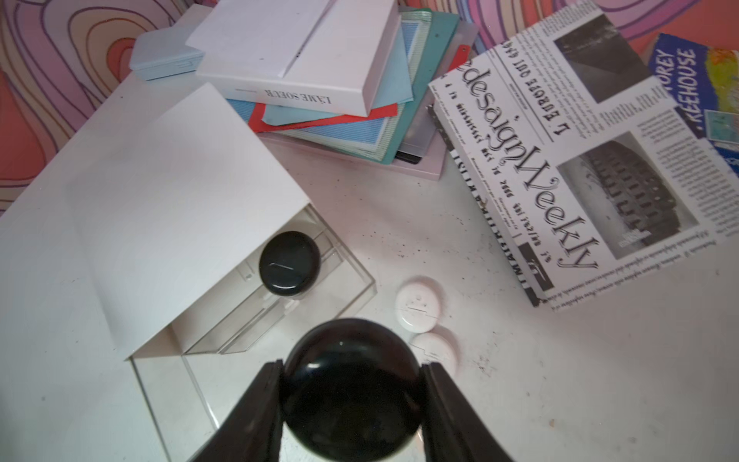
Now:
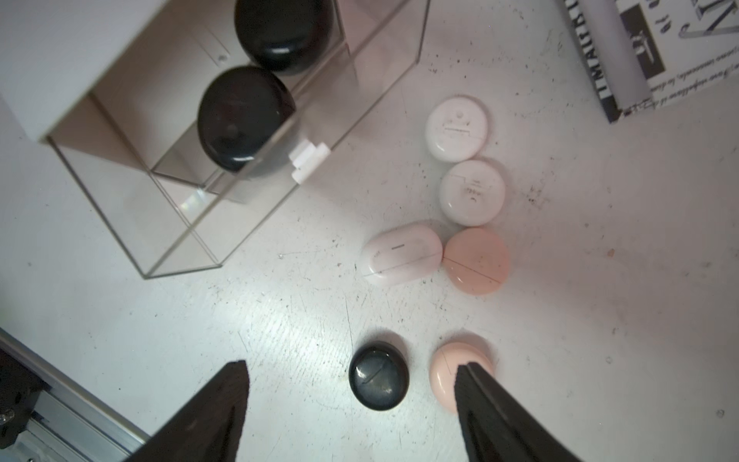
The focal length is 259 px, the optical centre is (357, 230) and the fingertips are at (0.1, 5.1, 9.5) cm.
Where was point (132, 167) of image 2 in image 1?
[172, 355]
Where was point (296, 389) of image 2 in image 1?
out of view
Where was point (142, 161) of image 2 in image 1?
[180, 349]
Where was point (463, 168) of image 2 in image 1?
[422, 341]
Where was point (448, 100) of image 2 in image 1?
[411, 284]
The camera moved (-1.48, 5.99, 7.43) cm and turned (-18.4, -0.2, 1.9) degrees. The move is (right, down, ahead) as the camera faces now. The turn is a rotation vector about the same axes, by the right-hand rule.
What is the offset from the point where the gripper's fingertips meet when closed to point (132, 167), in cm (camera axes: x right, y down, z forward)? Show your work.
Same point in image 1: (172, 355)
Lens distortion: small, but non-square pixels can throw off triangulation
Depth ≈ 14.2 cm
Right of the camera ≈ -12.4 cm
Down from the camera ≈ -3.2 cm
Offset = (right, down, depth) - fingertips = (-12.4, -3.2, 14.2) - (0.1, 5.1, 9.5) = (-12.5, -8.3, 4.7) cm
If I closed now, would that point be between the fingertips? no
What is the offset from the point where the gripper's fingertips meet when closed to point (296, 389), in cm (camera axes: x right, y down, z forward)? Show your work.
Same point in image 1: out of view, so can't triangulate
Depth ≈ 23.3 cm
Right of the camera ≈ -5.4 cm
Down from the camera ≈ 13.3 cm
Offset = (right, down, depth) - fingertips = (-5.4, 13.3, 23.3) - (0.1, 5.1, 9.5) = (-5.5, 8.2, 13.8) cm
If I closed now, would that point be between the fingertips? no
